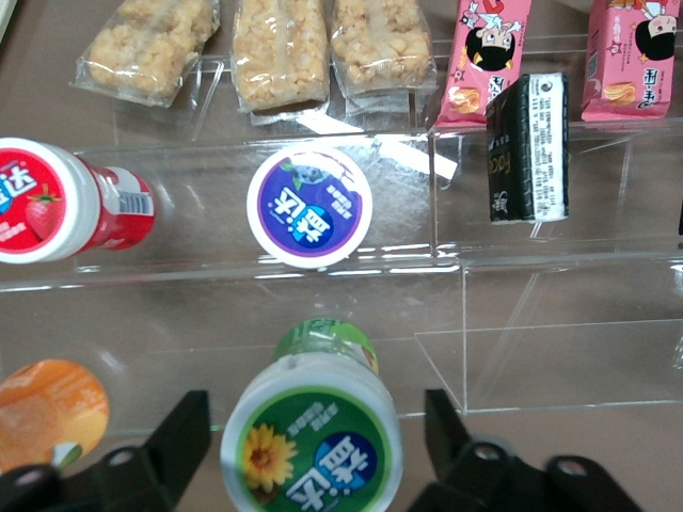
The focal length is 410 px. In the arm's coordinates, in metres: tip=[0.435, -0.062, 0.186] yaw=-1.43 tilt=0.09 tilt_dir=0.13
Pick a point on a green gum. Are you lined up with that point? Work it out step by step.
Green gum: pixel (313, 444)
Where the gripper would land: (320, 397)
Gap right in the picture ≈ 0.000 m
Gap up in the picture ≈ -0.001 m
Picture right, in the arm's axes = (cos(yaw), sin(yaw)) = (cos(-1.43), sin(-1.43)) = (0.140, -0.990)
Picture up, in the arm's axes = (-sin(yaw), cos(yaw)) = (0.990, 0.140)
Move = gap right · picture right + gap up · picture up = 0.000 · (0.140, -0.990) + (-0.001) · (0.990, 0.140) = (-0.001, 0.000) m
Target = tip + move = (0.435, -0.062) + (-0.001, 0.000) = (0.434, -0.062) m
Length of the move = √((-0.001)² + 0.000²) = 0.001 m
Lined up (within 0.02 m)? 0.001 < 0.02, so yes
